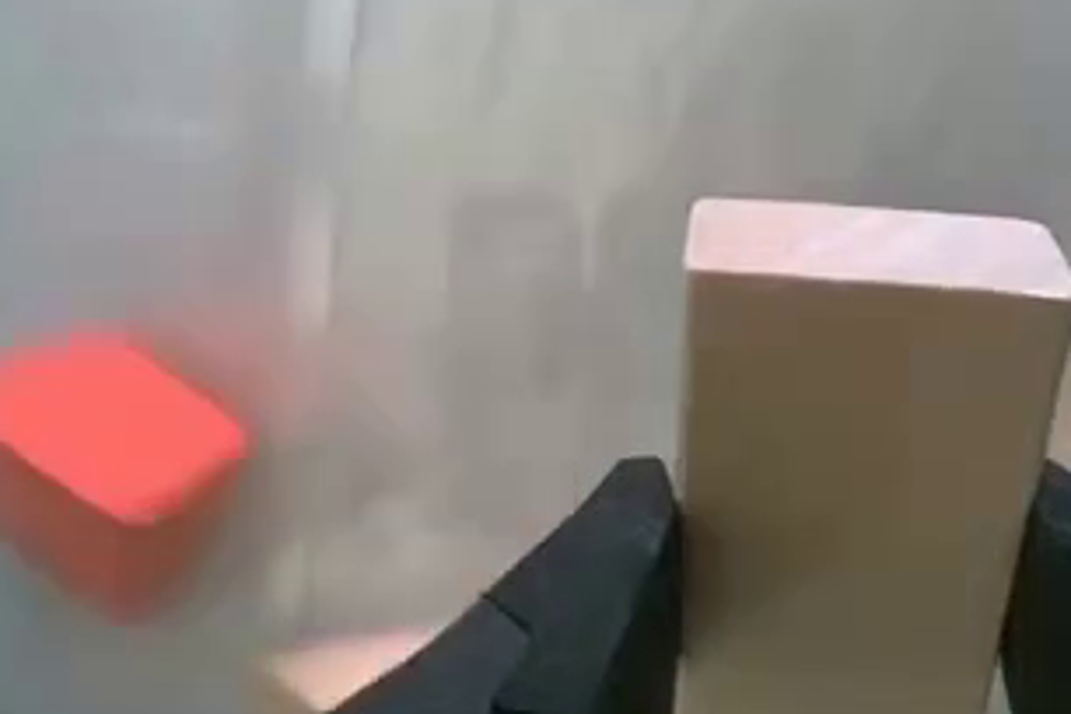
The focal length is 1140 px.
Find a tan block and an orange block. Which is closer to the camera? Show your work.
Tan block: at (876, 320), depth ≈ 8.3 cm
Orange block: at (99, 449), depth ≈ 15.7 cm
Compare the depths: 8.3 < 15.7
Closer: tan block
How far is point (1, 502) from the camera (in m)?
0.170
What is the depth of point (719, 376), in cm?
8.8
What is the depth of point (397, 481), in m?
0.179
